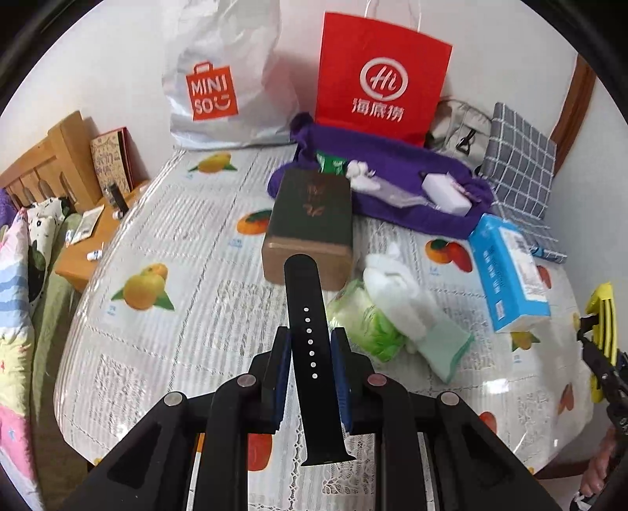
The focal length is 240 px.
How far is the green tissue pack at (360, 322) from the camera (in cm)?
21.7
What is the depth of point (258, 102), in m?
0.301
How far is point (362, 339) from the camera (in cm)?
20.0
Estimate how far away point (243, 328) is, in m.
0.218
